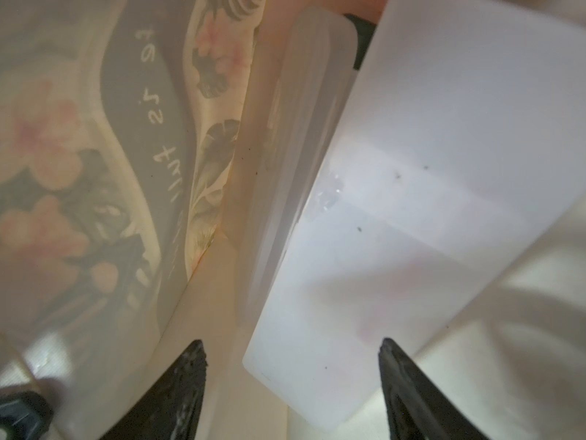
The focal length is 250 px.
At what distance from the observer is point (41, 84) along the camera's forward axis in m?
0.089

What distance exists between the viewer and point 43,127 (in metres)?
0.091

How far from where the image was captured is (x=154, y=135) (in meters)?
0.140

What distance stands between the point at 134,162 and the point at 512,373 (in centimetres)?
18.9

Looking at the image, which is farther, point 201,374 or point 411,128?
point 201,374

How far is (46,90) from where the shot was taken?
90 mm

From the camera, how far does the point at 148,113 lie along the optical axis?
13.3cm

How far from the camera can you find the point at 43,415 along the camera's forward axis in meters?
0.107

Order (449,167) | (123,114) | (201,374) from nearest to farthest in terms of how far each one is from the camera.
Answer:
(449,167), (201,374), (123,114)

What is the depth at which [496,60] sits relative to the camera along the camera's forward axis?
0.066m

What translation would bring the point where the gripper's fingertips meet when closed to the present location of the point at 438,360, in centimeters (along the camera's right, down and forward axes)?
(7.1, 1.3, 2.4)

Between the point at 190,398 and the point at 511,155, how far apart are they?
0.126 metres

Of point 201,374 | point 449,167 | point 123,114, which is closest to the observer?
point 449,167

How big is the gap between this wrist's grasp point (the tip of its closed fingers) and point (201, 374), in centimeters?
3.6

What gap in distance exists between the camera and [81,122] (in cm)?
10.3

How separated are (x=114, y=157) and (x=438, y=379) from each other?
0.609 ft

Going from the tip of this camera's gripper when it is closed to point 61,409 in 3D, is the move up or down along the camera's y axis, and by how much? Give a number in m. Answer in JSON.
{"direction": "down", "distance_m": 0.034}

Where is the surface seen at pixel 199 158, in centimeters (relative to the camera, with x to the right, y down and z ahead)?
(-7.3, -4.5, 19.0)

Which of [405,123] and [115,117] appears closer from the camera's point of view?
[405,123]

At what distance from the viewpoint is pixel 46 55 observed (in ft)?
0.289

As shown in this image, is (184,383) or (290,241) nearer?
(184,383)

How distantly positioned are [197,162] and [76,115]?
0.294ft

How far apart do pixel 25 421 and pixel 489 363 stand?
196 millimetres

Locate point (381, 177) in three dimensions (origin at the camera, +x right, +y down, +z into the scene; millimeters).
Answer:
(31, -14, 86)

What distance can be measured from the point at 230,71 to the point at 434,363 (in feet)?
0.735

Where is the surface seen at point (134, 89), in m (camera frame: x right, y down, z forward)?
(-0.080, -0.062, 0.122)

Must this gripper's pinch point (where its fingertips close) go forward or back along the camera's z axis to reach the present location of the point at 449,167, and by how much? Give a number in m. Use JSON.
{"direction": "back", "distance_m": 0.018}
